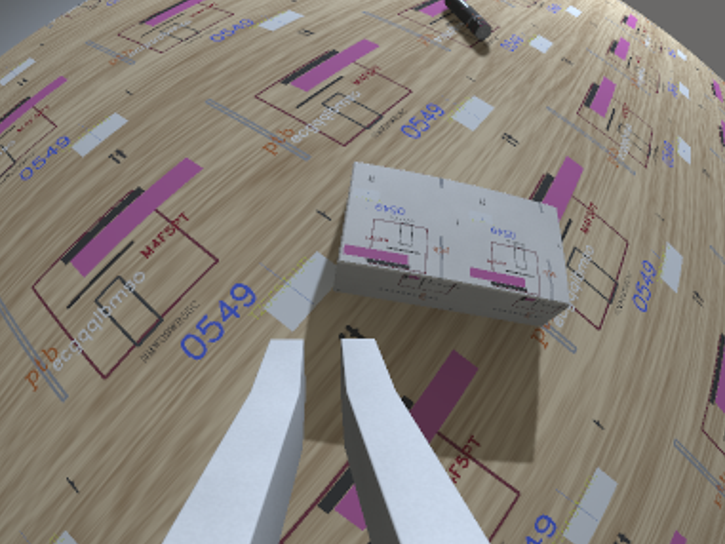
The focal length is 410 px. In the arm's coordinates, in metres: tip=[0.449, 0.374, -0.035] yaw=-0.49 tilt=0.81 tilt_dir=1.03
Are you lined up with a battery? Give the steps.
Battery: at (469, 16)
Where the gripper would land if lowered straight down: (316, 398)
Offset right in the image ≈ 0.140 m
Offset up in the image ≈ 0.326 m
Image right, in the arm's axes = (cos(yaw), sin(yaw)) = (cos(-0.49), sin(-0.49)) = (0.882, -0.471)
Image up, in the arm's axes = (-sin(yaw), cos(yaw)) = (0.471, 0.882)
Move = offset right * image right + offset up * image up = 0.140 * (0.882, -0.471) + 0.326 * (0.471, 0.882) = (0.277, 0.222) m
New position = tip + move = (0.449, 0.374) + (0.277, 0.222) = (0.726, 0.596) m
Distance to move = sqrt(0.277^2 + 0.222^2) = 0.355 m
Lined up (within 0.02 m)? 0.355 >= 0.02, so no
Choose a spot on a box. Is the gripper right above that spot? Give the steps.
Box: at (451, 248)
Where the gripper would land if lowered straight down: (316, 398)
Offset right in the image ≈ 0.059 m
Offset up in the image ≈ 0.059 m
Image right, in the arm's axes = (cos(yaw), sin(yaw)) = (cos(-0.49), sin(-0.49)) = (0.882, -0.471)
Image up, in the arm's axes = (-sin(yaw), cos(yaw)) = (0.471, 0.882)
Move = offset right * image right + offset up * image up = 0.059 * (0.882, -0.471) + 0.059 * (0.471, 0.882) = (0.080, 0.024) m
New position = tip + move = (0.449, 0.374) + (0.080, 0.024) = (0.529, 0.398) m
Distance to move = sqrt(0.080^2 + 0.024^2) = 0.084 m
Lined up (within 0.02 m)? 0.084 >= 0.02, so no
